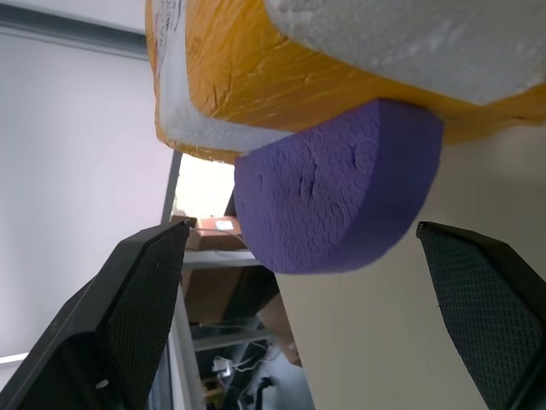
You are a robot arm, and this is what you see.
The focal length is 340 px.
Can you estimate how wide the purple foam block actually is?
1.8 inches
